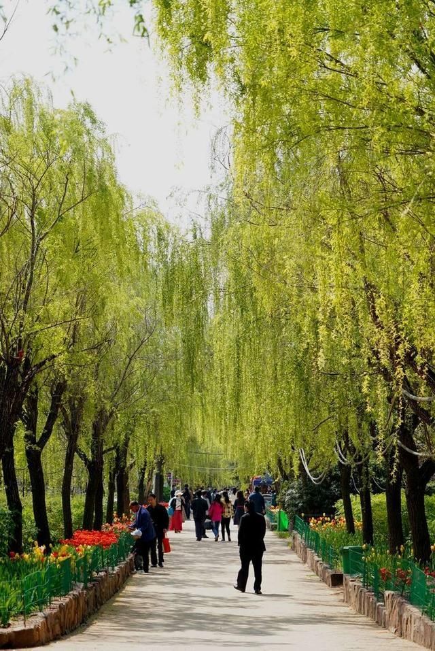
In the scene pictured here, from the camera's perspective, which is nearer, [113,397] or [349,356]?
[349,356]

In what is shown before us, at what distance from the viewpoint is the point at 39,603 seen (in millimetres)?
11023

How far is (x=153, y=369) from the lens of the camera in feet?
84.8

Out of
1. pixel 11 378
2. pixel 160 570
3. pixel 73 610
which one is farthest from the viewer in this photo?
pixel 160 570

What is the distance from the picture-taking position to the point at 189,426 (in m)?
28.5

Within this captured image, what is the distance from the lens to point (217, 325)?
57.2 feet

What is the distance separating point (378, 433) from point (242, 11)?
9487 mm

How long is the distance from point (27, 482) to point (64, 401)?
15535mm

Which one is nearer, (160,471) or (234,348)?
(234,348)

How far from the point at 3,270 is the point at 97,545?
5.16m

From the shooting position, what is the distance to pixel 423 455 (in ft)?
42.8

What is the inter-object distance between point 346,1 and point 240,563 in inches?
787

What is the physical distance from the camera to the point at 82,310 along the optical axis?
655 inches

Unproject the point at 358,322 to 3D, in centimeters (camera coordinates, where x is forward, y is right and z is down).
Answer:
(1201, 171, -4)

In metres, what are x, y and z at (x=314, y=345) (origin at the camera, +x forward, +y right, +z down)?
(13.84, 1.36, 0.29)

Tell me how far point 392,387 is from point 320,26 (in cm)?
549

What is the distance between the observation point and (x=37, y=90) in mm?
15711

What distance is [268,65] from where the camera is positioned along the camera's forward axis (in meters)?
8.29

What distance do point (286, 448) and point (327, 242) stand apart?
10.7 m

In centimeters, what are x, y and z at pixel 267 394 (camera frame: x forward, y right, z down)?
(1614, 81, 112)

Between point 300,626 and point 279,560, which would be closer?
point 300,626

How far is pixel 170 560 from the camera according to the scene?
26.4 metres

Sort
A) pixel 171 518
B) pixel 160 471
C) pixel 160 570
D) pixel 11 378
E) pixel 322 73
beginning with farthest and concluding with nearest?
pixel 160 471
pixel 171 518
pixel 160 570
pixel 11 378
pixel 322 73
